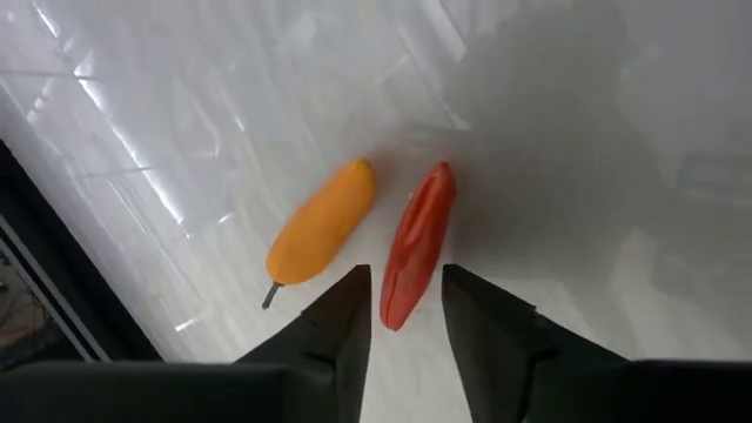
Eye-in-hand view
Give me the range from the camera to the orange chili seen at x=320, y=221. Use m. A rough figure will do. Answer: approx. 0.11 meters
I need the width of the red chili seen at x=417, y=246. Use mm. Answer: approx. 13 millimeters
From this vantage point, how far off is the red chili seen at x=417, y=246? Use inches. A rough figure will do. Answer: approx. 4 inches
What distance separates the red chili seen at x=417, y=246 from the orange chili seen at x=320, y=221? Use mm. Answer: approx. 31 millimeters
